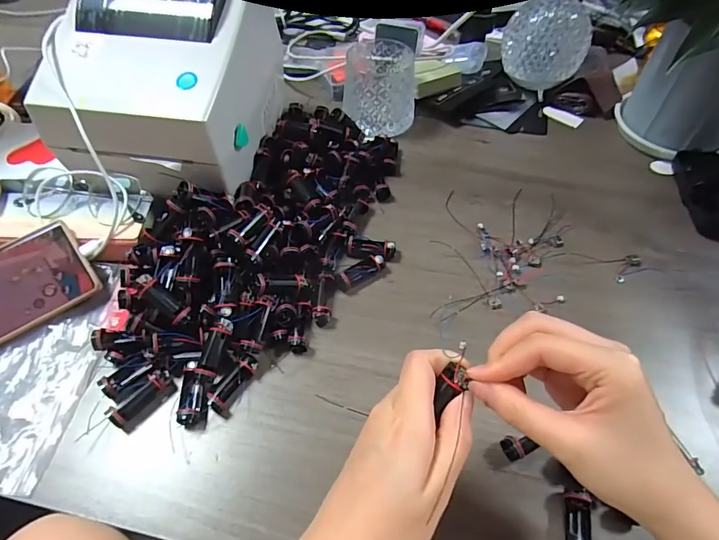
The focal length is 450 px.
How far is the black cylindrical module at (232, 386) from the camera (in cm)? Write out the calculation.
Opposite edges: (250, 354), (214, 412)
Actual size: about 5.4 cm
Size in pixels = sqrt((250 - 214)^2 + (412 - 354)^2) = 68 px
Distance = focal length * actual size / size in pixels = 450 * 5.4 / 68 = 35.7 cm
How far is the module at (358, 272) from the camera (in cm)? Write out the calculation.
Opposite edges: (339, 283), (385, 260)
Actual size: about 4.7 cm
Size in pixels = sqrt((385 - 339)^2 + (283 - 260)^2) = 51 px
Distance = focal length * actual size / size in pixels = 450 * 4.7 / 51 = 41.5 cm
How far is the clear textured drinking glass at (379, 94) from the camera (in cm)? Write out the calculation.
Opposite edges: (379, 39), (379, 135)
Actual size: about 11.6 cm
Size in pixels = 135 - 39 = 96 px
Distance = focal length * actual size / size in pixels = 450 * 11.6 / 96 = 54.4 cm
